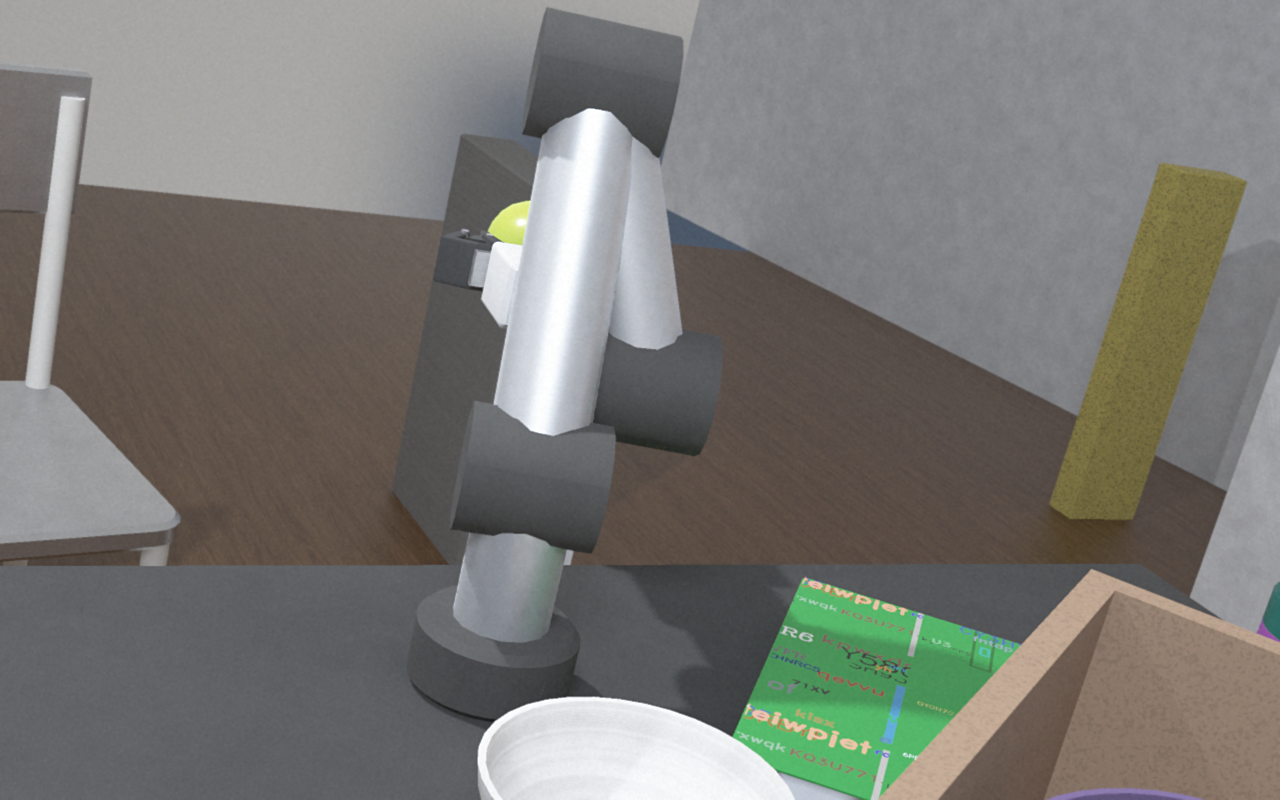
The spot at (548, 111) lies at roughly 802 mm from the camera.
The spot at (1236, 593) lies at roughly 3311 mm from the camera.
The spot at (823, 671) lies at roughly 861 mm from the camera.
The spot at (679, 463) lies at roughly 3758 mm from the camera.
